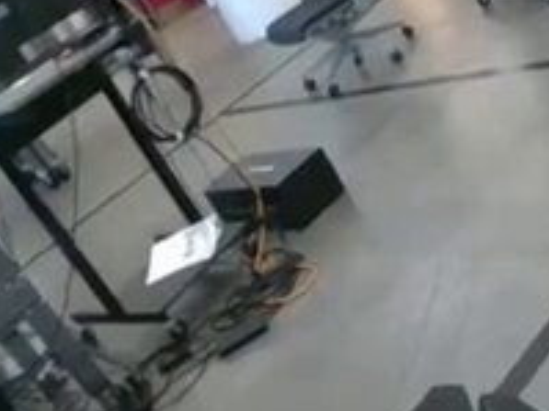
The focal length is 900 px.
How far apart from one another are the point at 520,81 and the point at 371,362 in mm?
1625

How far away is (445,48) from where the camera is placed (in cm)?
446.1

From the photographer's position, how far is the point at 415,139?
3670mm

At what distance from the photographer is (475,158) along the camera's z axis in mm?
3216

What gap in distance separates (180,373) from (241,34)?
3.217m

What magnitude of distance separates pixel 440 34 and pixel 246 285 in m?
2.035

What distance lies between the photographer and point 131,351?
3370mm

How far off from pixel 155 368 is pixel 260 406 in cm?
66.9

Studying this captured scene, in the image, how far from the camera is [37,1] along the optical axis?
3.109 metres

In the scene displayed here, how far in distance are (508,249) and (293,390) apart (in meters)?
0.755

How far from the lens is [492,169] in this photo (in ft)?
10.111

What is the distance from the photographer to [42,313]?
2.969m

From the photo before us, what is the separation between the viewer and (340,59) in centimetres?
508.1

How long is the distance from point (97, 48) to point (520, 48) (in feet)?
6.013

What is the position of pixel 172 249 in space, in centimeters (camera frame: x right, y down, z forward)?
(-38.9, 17.9, 360.8)

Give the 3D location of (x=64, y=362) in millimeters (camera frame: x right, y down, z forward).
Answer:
(-665, 512, 2963)

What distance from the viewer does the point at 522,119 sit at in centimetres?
328.3

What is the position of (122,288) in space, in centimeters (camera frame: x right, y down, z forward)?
(-59.7, 33.9, 369.7)
